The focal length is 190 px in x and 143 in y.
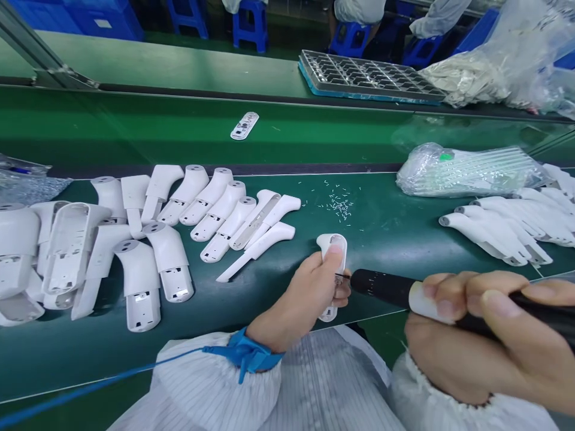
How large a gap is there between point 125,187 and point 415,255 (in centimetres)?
50.3

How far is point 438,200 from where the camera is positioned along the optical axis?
0.40 metres

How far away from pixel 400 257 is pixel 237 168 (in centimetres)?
38.5

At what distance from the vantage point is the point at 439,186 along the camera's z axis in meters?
0.36

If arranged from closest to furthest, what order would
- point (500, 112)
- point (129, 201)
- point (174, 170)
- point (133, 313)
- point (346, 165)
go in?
point (133, 313)
point (129, 201)
point (174, 170)
point (346, 165)
point (500, 112)

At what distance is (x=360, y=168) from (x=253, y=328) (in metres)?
0.42

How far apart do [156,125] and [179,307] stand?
0.67m

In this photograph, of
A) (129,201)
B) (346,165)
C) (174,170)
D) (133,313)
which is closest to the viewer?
(133,313)

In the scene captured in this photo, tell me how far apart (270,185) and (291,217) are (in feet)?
0.32

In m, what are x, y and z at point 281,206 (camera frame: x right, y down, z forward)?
(-0.009, -0.020, 0.313)

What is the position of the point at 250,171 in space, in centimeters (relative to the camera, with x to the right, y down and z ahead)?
(-7.4, -11.8, 38.4)

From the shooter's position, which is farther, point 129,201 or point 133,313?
point 129,201

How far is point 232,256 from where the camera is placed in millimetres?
301

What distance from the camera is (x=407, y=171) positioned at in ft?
1.25

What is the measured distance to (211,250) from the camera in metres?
0.29

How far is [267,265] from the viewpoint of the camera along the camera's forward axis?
0.30 metres

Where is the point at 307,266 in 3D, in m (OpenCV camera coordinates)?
(0.024, 0.080, 0.219)

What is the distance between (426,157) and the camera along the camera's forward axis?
14.25 inches

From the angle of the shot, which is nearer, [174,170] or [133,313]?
[133,313]

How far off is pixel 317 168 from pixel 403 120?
887 mm

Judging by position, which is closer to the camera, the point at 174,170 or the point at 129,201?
the point at 129,201

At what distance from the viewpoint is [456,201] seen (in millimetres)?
410

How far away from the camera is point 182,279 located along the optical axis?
0.27 m
